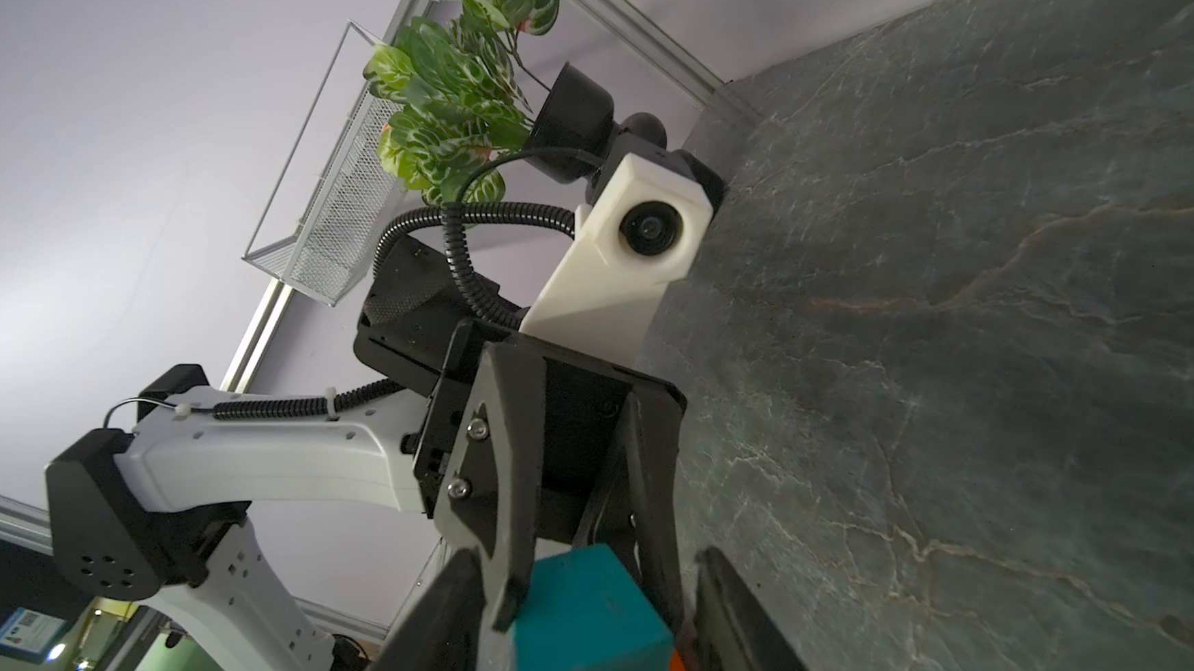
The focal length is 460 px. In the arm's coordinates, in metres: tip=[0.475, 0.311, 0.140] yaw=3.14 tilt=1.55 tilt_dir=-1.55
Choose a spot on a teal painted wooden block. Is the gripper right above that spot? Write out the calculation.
Teal painted wooden block: at (589, 634)
Spot straight below the gripper: below the picture
Error right in the picture ≈ -0.005 m
Error up in the picture ≈ -0.006 m (measured parallel to the ground, though from here the point appears above the landing spot)
Picture right, in the arm's axes = (cos(yaw), sin(yaw)) = (cos(3.14), sin(3.14)) = (-1.000, 0.002)
Picture up, in the arm's axes = (-sin(yaw), cos(yaw)) = (-0.002, -1.000)
Move = error right × picture right + error up × picture up = -0.005 × (-1.000, 0.002) + (-0.006) × (-0.002, -1.000) = (0.005, 0.006) m
Target = tip + move = (0.475, 0.311) + (0.005, 0.006) = (0.480, 0.317) m
Distance to move = √(0.005² + 0.006²) = 0.008 m
Lined up (within 0.02 m)? 0.008 < 0.02, so yes
